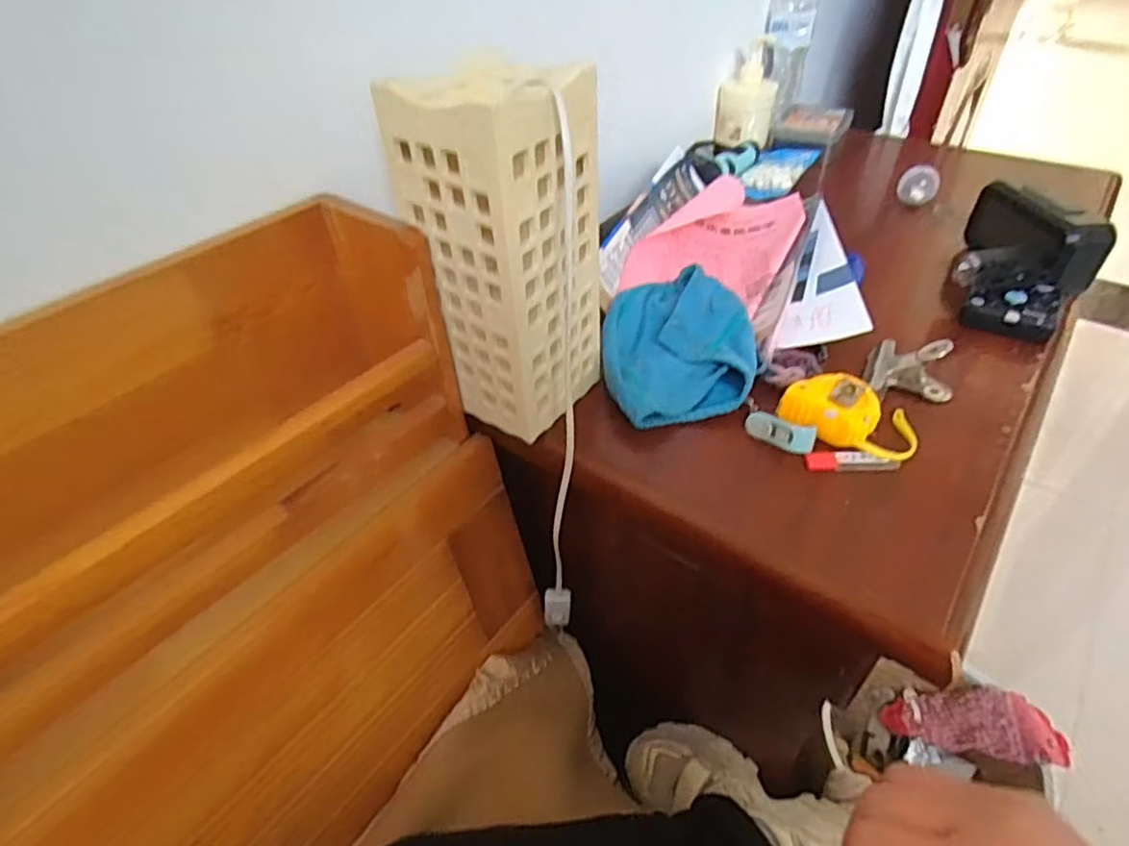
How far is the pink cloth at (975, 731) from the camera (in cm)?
84.5
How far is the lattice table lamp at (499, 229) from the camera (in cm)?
45.7
